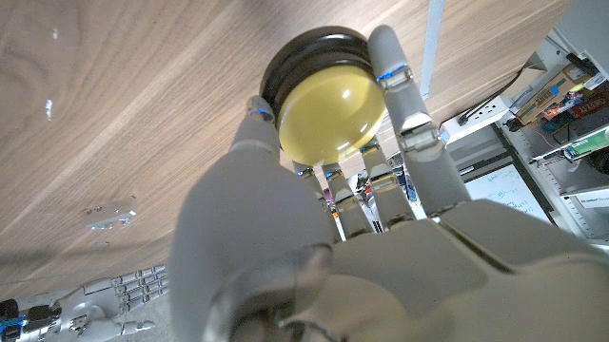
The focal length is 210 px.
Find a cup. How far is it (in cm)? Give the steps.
Pixel: (109, 211)
Opposite edges: (80, 220), (136, 209)
Apparent span = √((136 - 80)² + (220 - 209)²) = 57 px
True span ≈ 9.8 cm
Depth = focal length · true span / apparent span = 210 · 9.8 / 57 = 36.1 cm
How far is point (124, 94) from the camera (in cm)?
20.7
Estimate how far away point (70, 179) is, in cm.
28.3
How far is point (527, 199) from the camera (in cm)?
165.4
